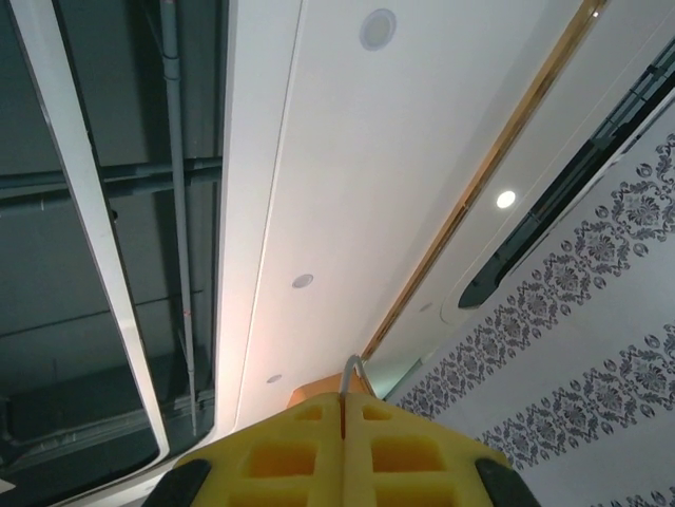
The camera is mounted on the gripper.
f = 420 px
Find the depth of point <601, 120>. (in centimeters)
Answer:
255.7 centimeters
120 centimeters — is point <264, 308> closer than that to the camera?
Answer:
No
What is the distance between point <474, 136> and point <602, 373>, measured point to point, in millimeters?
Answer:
1900 millimeters
